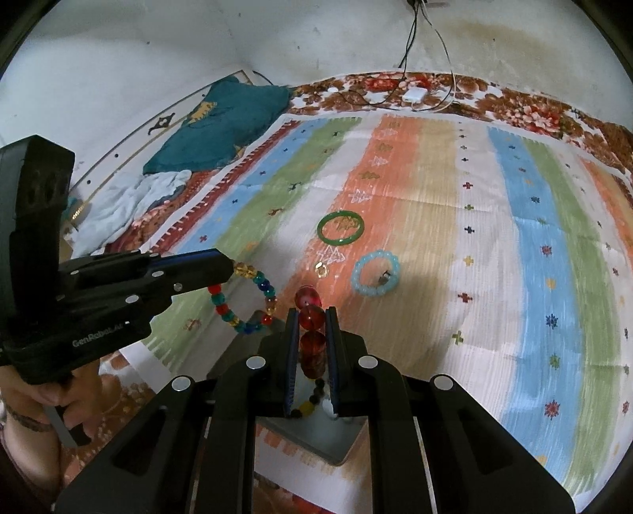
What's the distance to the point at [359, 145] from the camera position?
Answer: 54.1 cm.
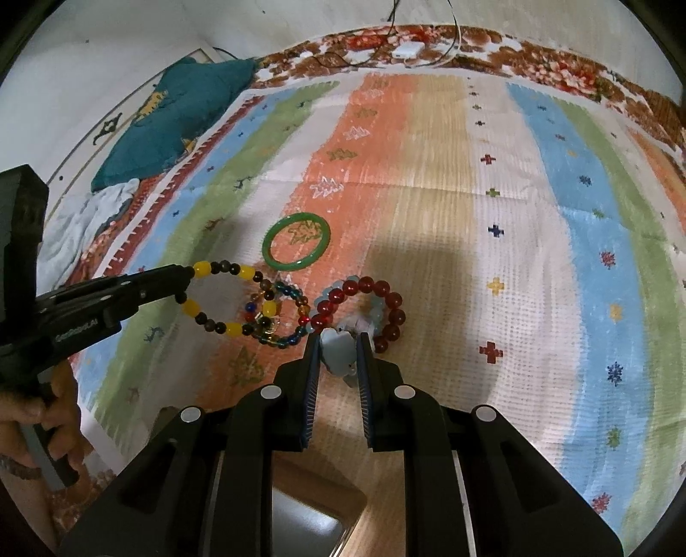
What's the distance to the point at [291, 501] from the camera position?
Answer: 9.5 cm.
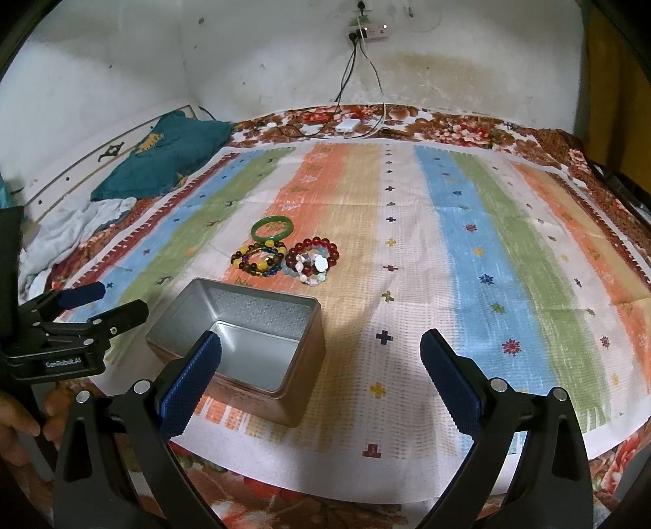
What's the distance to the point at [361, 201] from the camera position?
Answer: 45.9 cm.
